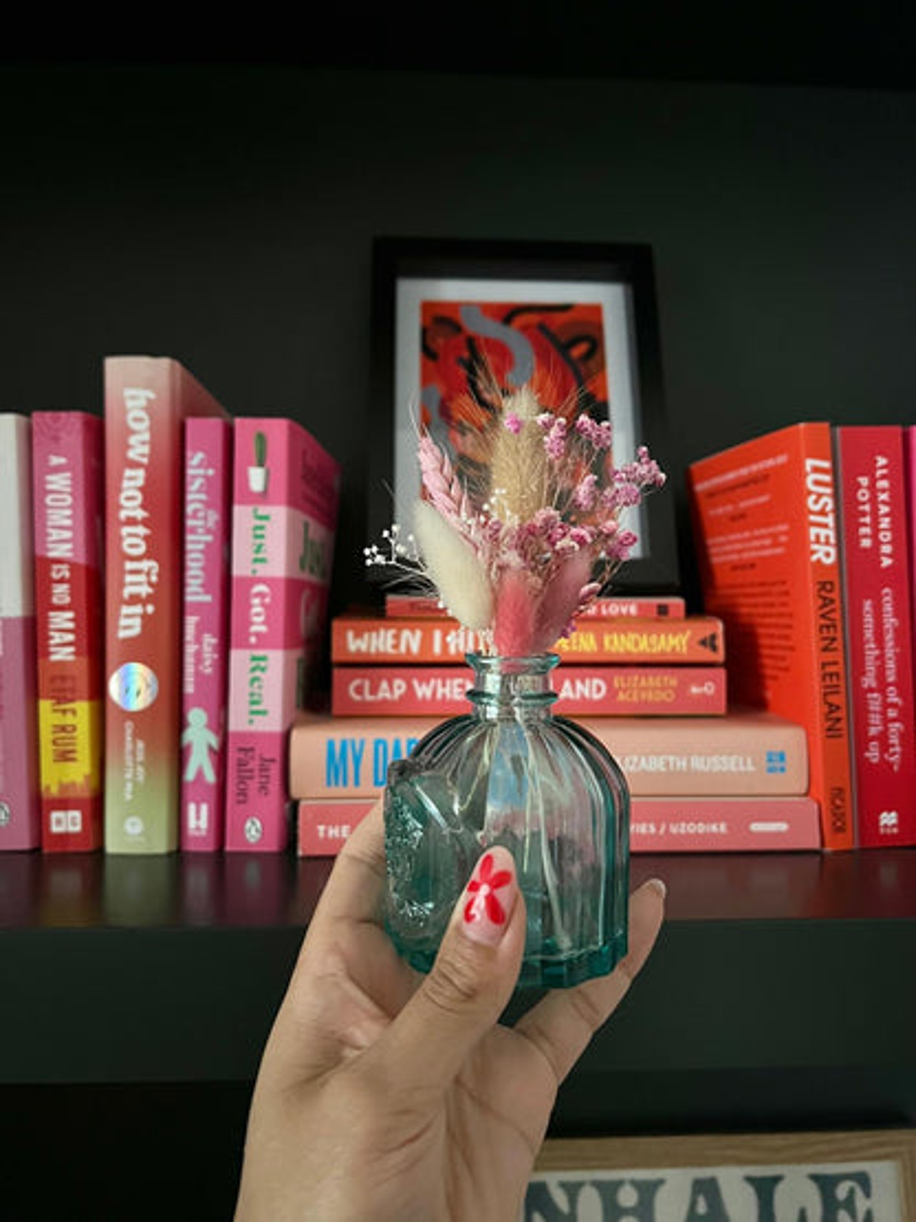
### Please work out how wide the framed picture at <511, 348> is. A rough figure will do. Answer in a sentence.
To fit around the framed picture at <511, 348>, the fingers should spread 7 inches.

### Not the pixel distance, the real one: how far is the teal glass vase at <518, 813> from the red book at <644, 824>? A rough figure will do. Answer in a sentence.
distance from the teal glass vase at <518, 813> to the red book at <644, 824> is roughly 5 inches

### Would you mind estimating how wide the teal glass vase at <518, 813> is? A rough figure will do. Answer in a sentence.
In reality, the teal glass vase at <518, 813> is 3 inches wide.

